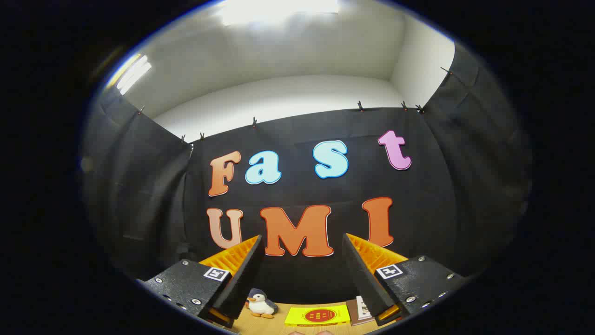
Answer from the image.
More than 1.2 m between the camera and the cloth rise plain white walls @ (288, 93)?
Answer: yes
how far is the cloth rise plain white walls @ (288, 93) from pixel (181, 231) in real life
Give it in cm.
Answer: Estimated: 200.7 cm.
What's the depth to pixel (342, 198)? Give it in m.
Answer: About 0.715 m from the camera.
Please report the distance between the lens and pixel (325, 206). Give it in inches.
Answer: 28.0 in, roughly.
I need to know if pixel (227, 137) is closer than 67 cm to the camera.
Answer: no
